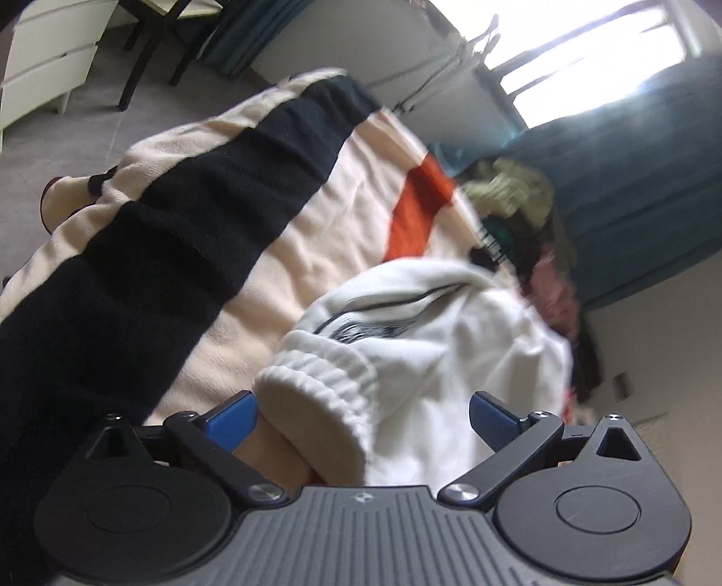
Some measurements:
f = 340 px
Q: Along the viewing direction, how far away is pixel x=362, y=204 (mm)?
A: It's about 392 millimetres away.
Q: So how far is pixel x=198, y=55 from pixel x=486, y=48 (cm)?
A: About 141.2 centimetres.
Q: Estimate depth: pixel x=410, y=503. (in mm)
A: Roughly 58 millimetres.
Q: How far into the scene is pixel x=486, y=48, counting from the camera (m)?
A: Close to 1.038 metres.
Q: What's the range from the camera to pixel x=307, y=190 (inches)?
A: It's 11.4 inches away.
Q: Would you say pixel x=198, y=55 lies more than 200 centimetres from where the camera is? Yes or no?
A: No
